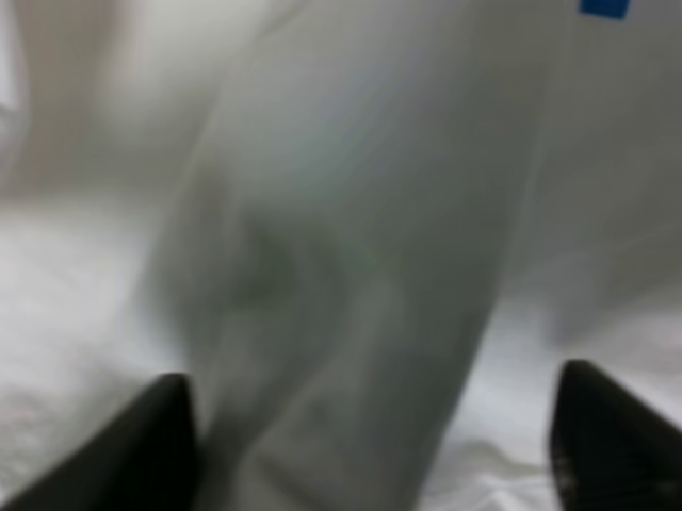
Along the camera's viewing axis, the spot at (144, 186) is 130 mm out.
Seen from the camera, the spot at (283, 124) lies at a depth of 125 mm.
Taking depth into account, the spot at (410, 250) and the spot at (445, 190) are 14 mm apart.
